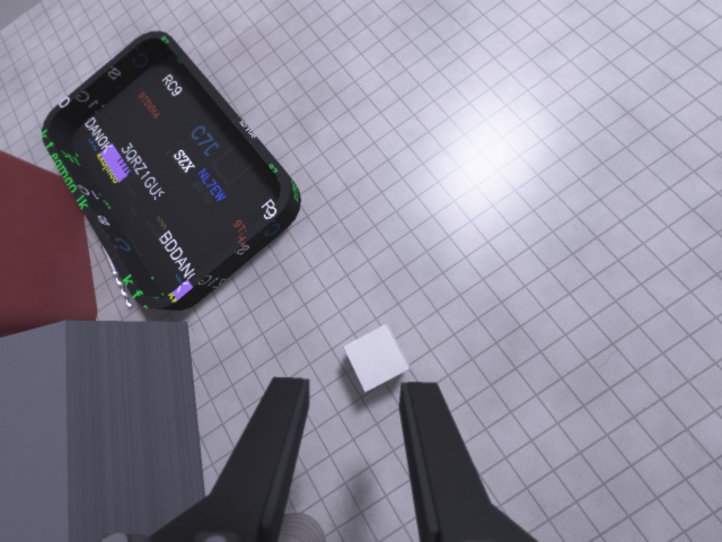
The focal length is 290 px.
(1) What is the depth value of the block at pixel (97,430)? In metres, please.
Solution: Close to 0.125 metres.
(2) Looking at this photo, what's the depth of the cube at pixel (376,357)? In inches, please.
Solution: 5.8 inches, roughly.
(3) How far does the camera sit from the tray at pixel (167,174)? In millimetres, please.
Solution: The depth is 213 millimetres.
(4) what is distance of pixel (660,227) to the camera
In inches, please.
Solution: Approximately 6.3 inches.
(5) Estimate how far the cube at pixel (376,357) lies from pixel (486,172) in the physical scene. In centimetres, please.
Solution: Roughly 13.1 centimetres.
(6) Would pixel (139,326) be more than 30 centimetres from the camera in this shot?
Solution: no
